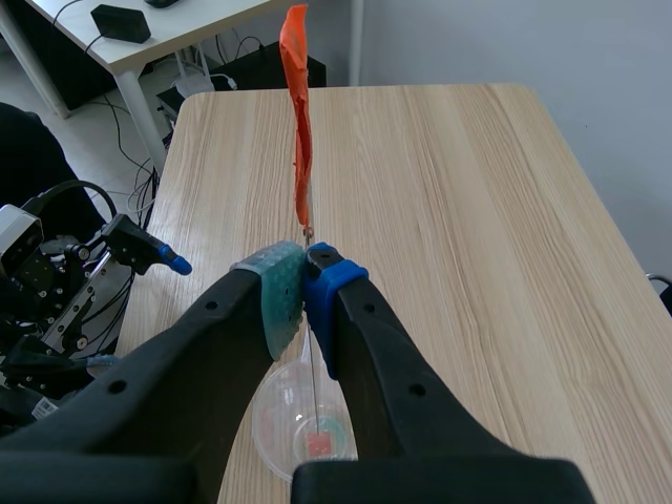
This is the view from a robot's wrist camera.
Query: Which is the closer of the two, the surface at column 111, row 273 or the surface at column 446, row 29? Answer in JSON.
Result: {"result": "surface at column 111, row 273"}
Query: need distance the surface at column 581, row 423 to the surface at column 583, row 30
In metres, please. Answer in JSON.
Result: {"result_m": 0.770}
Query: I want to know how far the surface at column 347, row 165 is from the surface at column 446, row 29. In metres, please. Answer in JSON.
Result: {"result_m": 0.749}
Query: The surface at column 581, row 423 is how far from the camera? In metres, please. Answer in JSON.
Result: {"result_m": 0.384}
